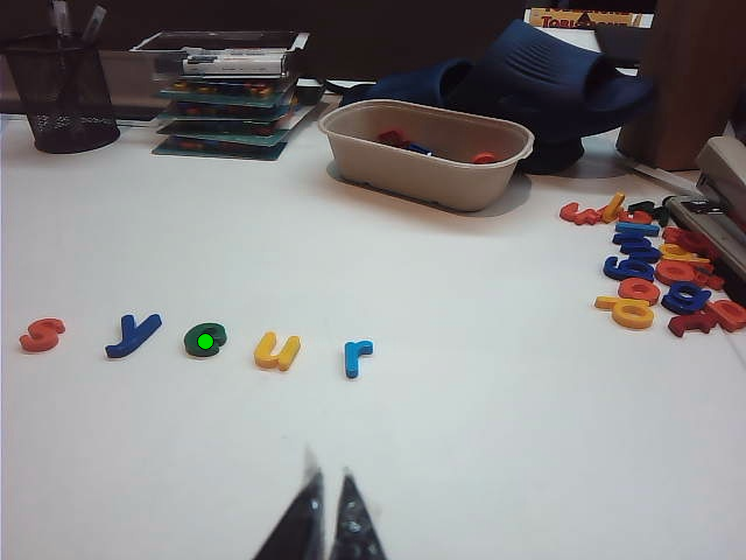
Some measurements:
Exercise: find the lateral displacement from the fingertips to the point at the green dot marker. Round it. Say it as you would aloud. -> Left: ten centimetres
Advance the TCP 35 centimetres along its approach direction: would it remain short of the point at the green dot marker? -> No
